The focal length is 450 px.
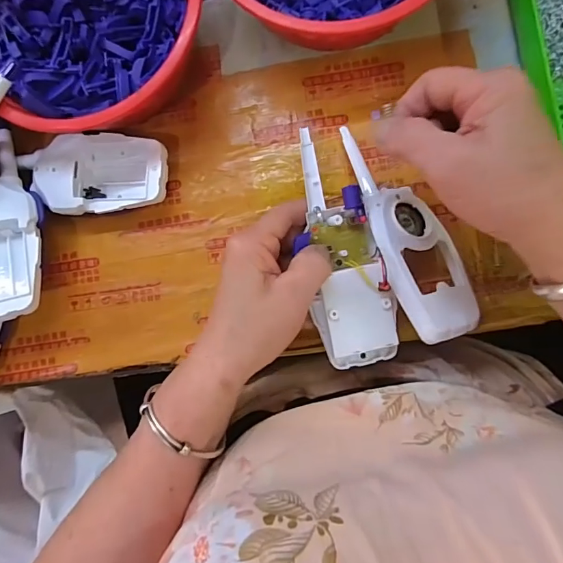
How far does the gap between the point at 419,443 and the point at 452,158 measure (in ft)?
0.54

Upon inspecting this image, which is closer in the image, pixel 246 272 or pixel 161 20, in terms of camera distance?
pixel 246 272

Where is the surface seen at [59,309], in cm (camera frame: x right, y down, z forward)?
(-18.3, 2.1, 36.1)

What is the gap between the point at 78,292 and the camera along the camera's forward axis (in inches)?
14.26

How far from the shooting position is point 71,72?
310 millimetres

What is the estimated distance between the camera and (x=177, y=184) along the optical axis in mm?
359

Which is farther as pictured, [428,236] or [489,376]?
[489,376]

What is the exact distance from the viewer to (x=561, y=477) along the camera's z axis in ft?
0.69

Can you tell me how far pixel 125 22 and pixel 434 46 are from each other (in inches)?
9.69

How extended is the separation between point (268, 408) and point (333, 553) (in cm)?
14.4

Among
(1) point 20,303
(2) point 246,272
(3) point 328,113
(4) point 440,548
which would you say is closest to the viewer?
(4) point 440,548

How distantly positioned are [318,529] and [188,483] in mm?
110

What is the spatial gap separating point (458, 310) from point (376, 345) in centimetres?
5.9

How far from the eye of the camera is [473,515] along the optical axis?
0.21m

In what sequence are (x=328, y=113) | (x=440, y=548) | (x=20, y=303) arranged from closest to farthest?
(x=440, y=548), (x=20, y=303), (x=328, y=113)

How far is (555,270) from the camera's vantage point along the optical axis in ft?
0.78

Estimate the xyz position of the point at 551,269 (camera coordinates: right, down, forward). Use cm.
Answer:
(13.7, -0.8, 23.9)

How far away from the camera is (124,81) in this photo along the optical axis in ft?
1.00

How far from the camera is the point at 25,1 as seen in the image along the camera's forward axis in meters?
0.30

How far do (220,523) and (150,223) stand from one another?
22.6cm

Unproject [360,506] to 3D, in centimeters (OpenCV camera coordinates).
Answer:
(3.7, 10.6, 23.1)

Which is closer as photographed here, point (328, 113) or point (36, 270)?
point (36, 270)

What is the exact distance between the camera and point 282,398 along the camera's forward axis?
35.2 centimetres
